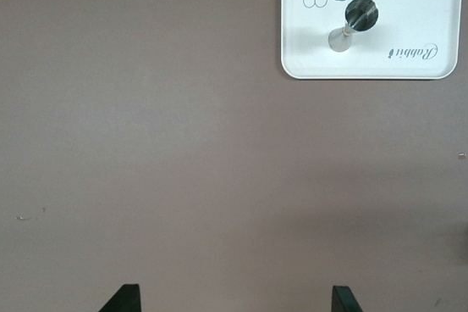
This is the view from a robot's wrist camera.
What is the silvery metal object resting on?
On a tray.

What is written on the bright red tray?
The tray is white, not red; it says "Rabbit".

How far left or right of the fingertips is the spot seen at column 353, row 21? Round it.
right: 0.15 metres

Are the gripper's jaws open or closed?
Open.

